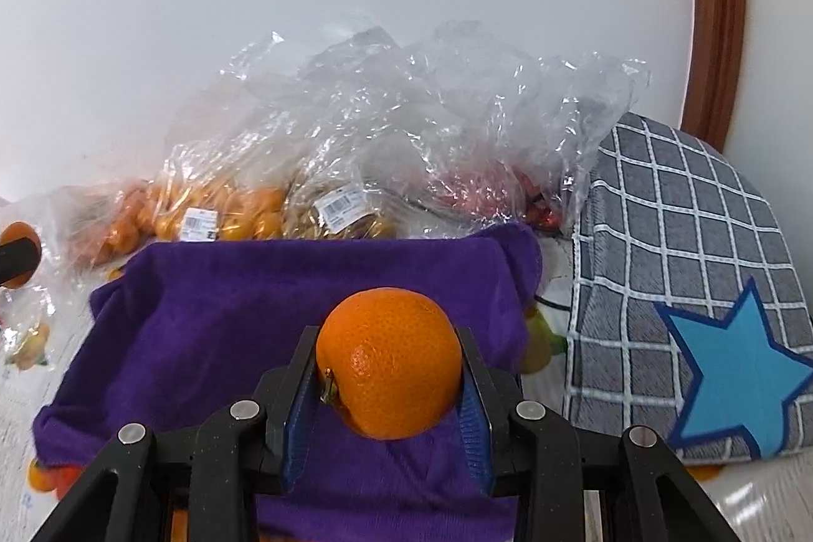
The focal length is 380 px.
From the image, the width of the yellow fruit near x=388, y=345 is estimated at 3.6 cm.
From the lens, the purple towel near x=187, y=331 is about 28.5 cm away.
